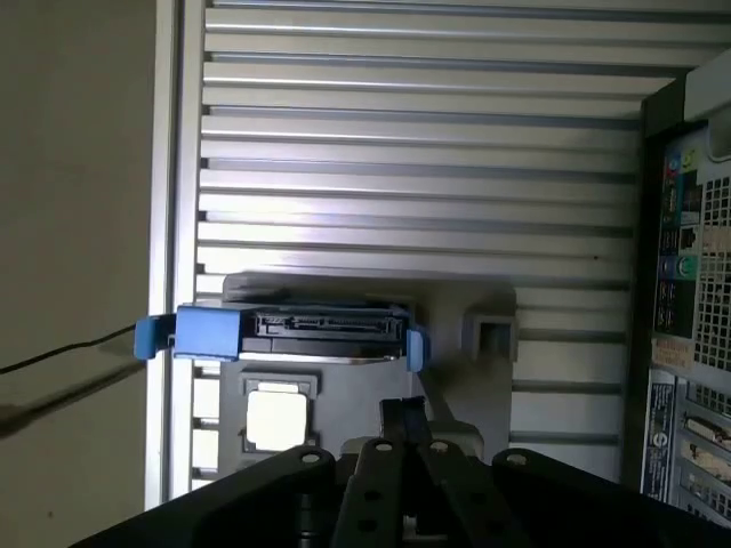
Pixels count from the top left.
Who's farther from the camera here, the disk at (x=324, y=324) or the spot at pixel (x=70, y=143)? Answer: The spot at pixel (x=70, y=143).
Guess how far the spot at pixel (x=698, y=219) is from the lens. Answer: 306 millimeters.
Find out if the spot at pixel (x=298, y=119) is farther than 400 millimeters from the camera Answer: No.
